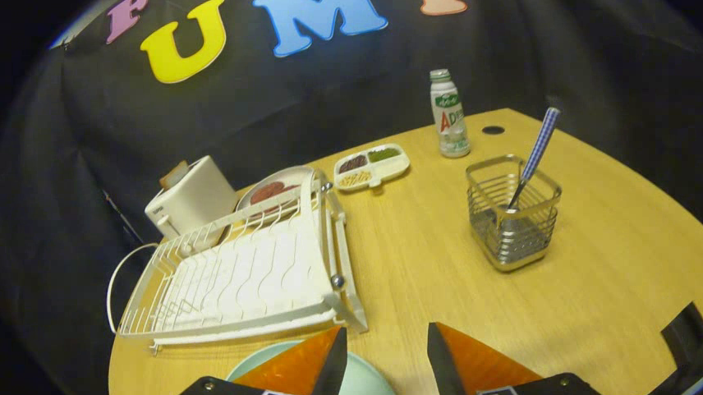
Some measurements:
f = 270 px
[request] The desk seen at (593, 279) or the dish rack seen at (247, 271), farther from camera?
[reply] The dish rack.
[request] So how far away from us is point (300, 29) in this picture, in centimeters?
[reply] Close to 64.4 centimeters.
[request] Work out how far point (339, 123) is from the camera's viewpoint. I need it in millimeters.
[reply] Point (339, 123) sits about 803 millimeters away.
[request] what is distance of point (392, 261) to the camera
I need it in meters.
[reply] Approximately 0.322 meters.
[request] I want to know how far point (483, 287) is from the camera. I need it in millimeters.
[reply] Depth: 238 millimeters.
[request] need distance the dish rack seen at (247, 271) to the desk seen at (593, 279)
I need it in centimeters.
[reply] Roughly 46.8 centimeters.
